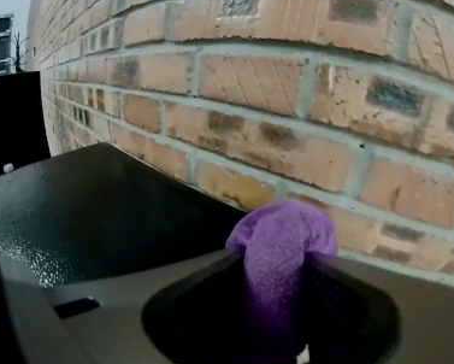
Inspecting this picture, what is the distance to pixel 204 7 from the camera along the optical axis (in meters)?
0.143

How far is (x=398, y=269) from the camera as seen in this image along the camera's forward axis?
13.9cm

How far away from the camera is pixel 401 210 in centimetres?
11.6

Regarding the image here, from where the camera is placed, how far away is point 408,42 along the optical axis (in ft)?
0.208

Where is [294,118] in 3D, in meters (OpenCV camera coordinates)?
(0.057, -0.055, 0.142)

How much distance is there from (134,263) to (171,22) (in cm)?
25.6

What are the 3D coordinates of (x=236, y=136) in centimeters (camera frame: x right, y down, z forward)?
(0.9, -4.7, 18.5)

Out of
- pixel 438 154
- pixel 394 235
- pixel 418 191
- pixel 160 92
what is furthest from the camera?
pixel 160 92

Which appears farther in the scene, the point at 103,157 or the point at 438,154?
the point at 103,157

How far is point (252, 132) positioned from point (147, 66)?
0.605 ft

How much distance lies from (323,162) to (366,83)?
76 mm

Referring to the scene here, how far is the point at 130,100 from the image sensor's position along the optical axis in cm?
27.5

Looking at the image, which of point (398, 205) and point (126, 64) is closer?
point (398, 205)

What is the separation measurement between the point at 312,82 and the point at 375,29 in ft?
0.216

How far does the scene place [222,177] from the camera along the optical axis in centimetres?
22.0

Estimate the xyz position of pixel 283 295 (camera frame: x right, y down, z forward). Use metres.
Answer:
(0.026, 0.060, 0.085)

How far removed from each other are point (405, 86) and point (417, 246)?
0.522ft

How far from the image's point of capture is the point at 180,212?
0.199m

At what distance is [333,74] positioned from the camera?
0.108 m

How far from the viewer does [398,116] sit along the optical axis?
0.300ft

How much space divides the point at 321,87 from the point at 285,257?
0.127 m

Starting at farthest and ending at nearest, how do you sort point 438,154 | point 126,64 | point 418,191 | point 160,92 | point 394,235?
point 126,64 > point 160,92 > point 394,235 > point 418,191 > point 438,154

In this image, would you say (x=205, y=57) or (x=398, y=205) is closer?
(x=398, y=205)
